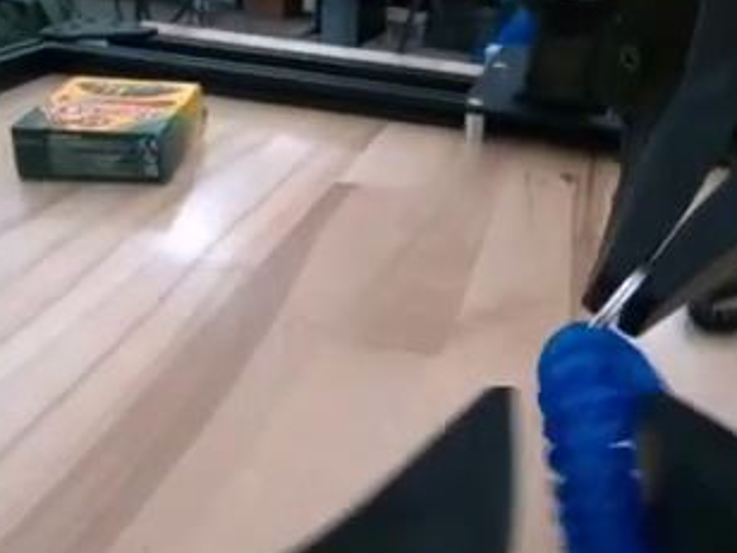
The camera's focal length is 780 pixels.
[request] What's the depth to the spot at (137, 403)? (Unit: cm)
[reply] 27.1
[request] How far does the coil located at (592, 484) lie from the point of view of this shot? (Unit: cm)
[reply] 9.7
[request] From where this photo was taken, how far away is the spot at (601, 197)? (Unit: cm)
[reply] 43.4
